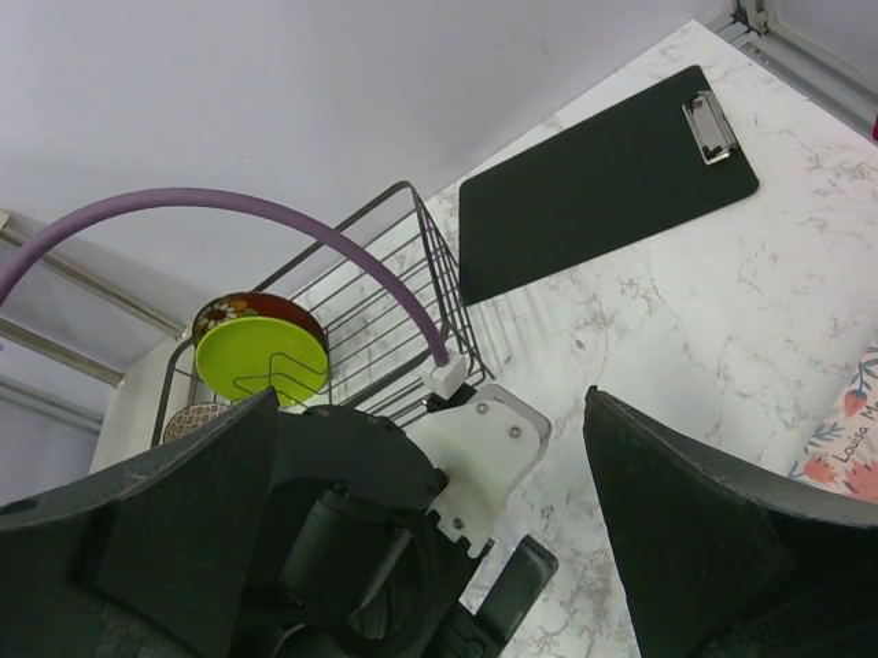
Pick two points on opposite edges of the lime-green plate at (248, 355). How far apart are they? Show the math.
Physical span ≈ 14.6 cm
Edges: (197, 353), (326, 366)
Span in the image = √((326 - 197)² + (366 - 353)²) = 130 px
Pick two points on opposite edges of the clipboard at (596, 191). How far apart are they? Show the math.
Physical span ≈ 30.8 cm
Edges: (459, 259), (730, 126)
Span in the image = √((730 - 459)² + (259 - 126)²) = 302 px
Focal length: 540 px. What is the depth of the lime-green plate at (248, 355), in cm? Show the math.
Distance = focal length · physical span / span in the image = 540 · 14.6 / 130 = 60.6 cm
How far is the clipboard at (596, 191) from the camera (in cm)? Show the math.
Distance = focal length · physical span / span in the image = 540 · 30.8 / 302 = 55.1 cm
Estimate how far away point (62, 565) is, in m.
0.064
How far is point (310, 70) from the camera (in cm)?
60.5
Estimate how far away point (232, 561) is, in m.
0.115
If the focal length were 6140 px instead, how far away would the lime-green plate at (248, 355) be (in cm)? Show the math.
Distance = focal length · physical span / span in the image = 6140 · 14.6 / 130 = 689.6 cm
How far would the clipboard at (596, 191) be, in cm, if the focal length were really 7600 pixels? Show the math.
Distance = focal length · physical span / span in the image = 7600 · 30.8 / 302 = 775.1 cm
